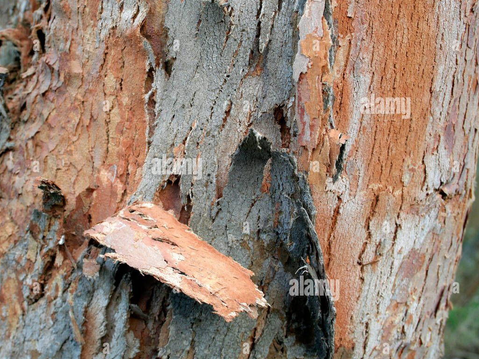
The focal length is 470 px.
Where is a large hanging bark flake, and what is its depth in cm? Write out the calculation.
Location: (179, 259)
Edge pixels: (106, 219), (268, 305)
Span in the image = sqrt((268 - 106)^2 + (305 - 219)^2) = 183 px
True span: about 20.5 cm
Depth = focal length * true span / span in the image = 470 * 20.5 / 183 = 52.7 cm
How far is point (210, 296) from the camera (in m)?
0.510
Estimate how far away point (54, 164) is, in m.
0.590
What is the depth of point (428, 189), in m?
0.564
